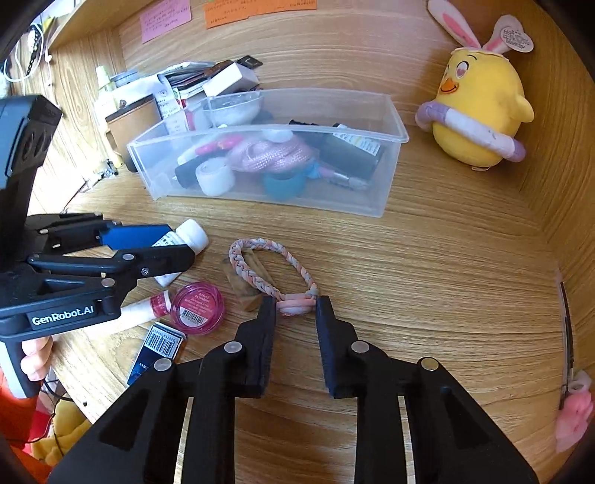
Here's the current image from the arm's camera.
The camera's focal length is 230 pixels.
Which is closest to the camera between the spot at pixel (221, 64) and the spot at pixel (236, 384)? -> The spot at pixel (236, 384).
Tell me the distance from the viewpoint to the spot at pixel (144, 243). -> 5.9 inches.
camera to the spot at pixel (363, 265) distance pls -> 6.0 inches.
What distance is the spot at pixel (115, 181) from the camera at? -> 12.0 inches.
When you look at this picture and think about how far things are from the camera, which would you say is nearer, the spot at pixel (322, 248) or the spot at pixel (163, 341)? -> The spot at pixel (163, 341).
